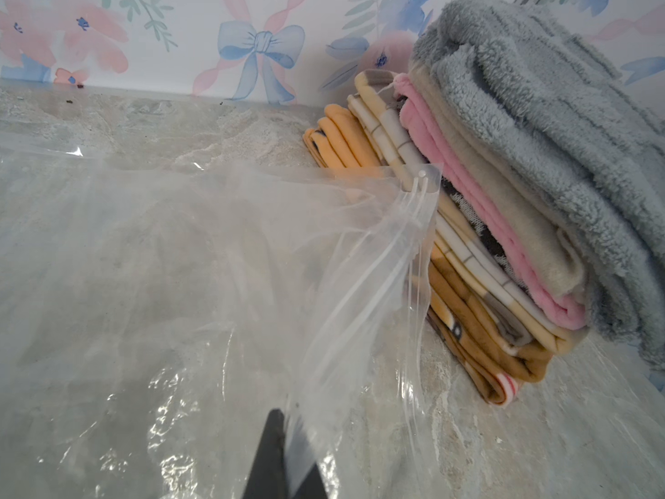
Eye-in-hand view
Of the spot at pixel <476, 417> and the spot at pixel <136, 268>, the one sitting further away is the spot at pixel <476, 417>.
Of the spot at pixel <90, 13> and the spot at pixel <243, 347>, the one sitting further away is the spot at pixel <90, 13>.
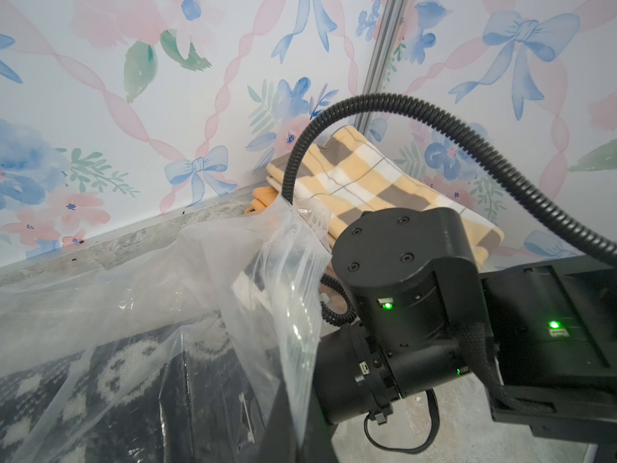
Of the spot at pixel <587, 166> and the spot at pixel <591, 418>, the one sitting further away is the spot at pixel <587, 166>.
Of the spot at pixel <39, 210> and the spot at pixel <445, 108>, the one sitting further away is the spot at pixel <445, 108>.
